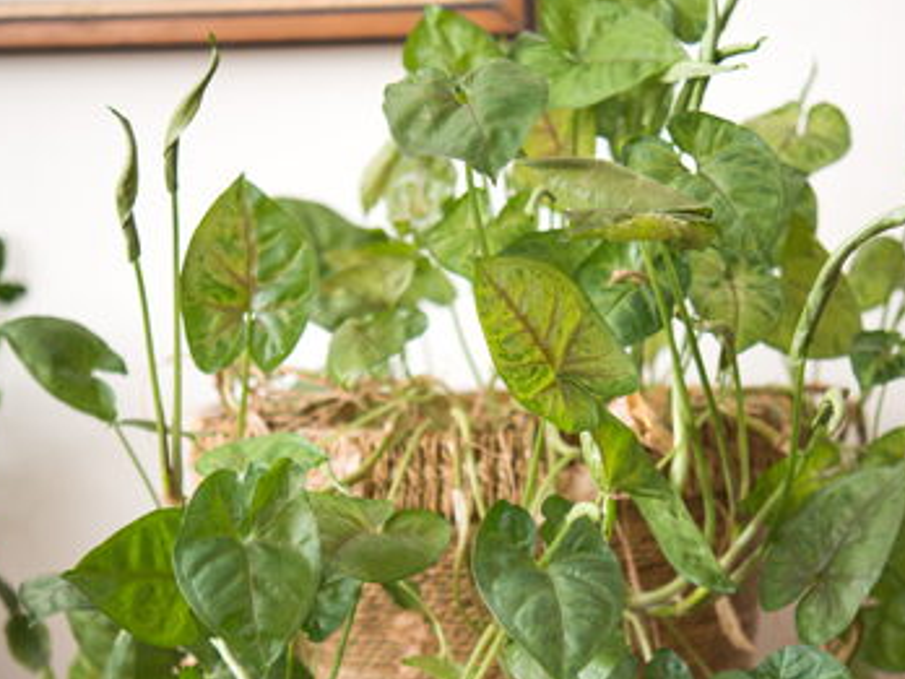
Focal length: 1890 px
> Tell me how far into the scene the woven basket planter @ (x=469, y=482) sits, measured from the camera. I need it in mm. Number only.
751
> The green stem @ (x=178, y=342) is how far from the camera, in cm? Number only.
68.0
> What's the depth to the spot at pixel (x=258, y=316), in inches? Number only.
27.7
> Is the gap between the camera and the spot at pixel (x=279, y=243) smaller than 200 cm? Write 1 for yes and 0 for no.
1
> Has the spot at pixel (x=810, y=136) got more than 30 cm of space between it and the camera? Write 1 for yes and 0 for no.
1
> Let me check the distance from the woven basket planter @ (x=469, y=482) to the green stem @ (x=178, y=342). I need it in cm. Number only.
13.3
